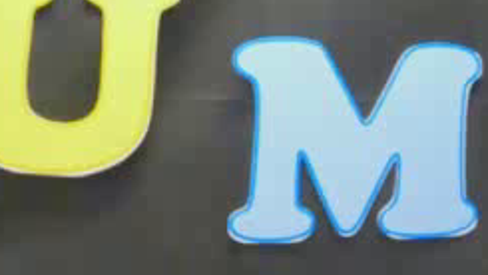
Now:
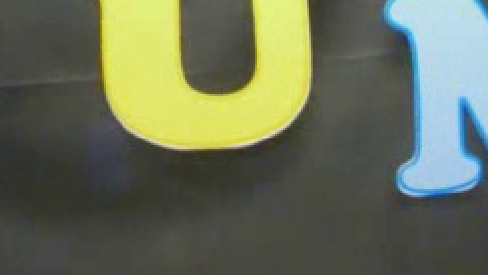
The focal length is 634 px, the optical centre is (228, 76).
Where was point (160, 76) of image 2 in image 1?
[4, 97]
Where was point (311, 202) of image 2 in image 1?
[140, 237]
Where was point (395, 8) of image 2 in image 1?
[244, 55]
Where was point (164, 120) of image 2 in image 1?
[3, 141]
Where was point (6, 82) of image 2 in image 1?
out of view
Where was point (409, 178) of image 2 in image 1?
[239, 224]
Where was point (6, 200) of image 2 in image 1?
out of view
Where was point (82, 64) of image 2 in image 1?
out of view
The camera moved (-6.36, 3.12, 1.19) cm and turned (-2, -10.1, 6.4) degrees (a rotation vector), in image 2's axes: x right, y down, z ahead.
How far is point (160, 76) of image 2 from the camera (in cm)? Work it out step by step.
Match in image 1: (4, 97)
Lens distortion: too large to triangulate
Estimated depth ≈ 90.6 cm
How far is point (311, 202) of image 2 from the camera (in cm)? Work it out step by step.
Match in image 1: (140, 237)
Lens distortion: too large to triangulate
Estimated depth ≈ 85.9 cm
